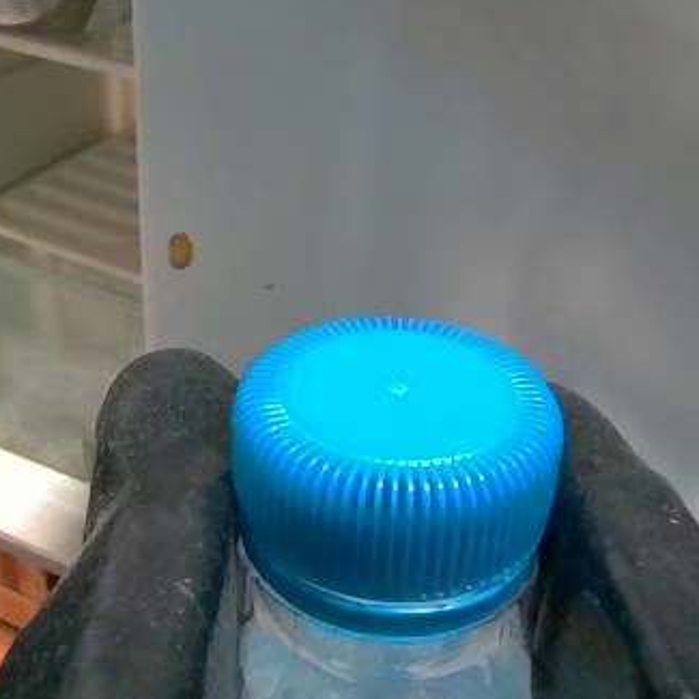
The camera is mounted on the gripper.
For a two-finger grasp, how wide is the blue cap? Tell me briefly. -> Best guess: 2.6 cm.
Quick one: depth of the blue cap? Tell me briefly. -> About 6.6 cm from the camera.
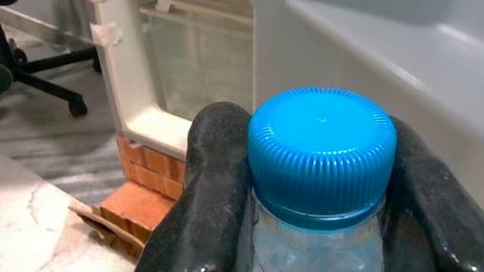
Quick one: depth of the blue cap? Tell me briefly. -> About 6.9 cm from the camera.
